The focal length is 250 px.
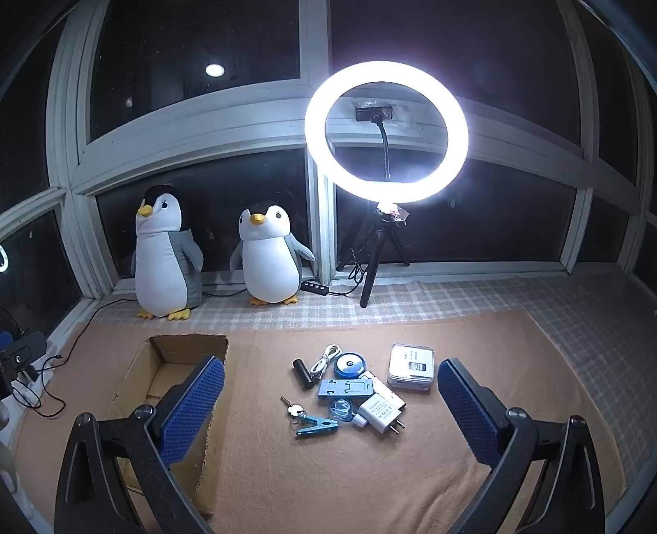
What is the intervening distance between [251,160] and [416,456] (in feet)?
2.053

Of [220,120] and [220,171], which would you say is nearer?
[220,120]

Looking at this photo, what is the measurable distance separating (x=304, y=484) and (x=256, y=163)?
594mm

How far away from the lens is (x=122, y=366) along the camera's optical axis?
1.202 ft

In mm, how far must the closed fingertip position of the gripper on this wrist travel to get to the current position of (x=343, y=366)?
270

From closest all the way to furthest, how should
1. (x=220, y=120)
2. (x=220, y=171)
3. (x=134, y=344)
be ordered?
(x=220, y=120) < (x=134, y=344) < (x=220, y=171)

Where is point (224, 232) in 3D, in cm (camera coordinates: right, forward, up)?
(-26.5, 59.0, 13.3)

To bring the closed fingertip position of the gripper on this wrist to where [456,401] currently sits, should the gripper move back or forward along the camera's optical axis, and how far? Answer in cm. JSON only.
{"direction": "back", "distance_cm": 4.1}

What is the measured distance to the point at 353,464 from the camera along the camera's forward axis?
0.842 feet

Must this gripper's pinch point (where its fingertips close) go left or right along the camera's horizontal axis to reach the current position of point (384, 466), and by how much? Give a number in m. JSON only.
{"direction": "right", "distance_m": 0.066}

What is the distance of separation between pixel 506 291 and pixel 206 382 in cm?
71.3

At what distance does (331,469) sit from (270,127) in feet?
1.858

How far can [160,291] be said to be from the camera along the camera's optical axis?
0.474 m

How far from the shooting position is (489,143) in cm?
43.4

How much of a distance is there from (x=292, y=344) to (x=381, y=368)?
16.3 cm

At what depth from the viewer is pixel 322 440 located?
0.943 feet

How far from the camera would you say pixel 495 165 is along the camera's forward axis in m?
0.516

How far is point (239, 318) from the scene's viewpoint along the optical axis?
513mm

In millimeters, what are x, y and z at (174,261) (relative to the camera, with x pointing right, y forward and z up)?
(-341, 480, 52)

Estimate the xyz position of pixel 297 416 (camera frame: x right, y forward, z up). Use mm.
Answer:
(-45, 319, -183)

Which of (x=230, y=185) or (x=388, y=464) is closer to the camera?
(x=388, y=464)

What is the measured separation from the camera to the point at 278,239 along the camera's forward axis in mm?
488

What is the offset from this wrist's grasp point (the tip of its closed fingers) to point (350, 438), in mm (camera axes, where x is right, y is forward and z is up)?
(25, 159, -165)

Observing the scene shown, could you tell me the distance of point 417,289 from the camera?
1.935 ft

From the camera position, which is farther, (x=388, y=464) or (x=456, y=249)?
(x=456, y=249)

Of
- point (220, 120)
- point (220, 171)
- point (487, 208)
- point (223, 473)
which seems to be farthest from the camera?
point (487, 208)

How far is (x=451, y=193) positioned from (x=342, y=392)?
53.3cm
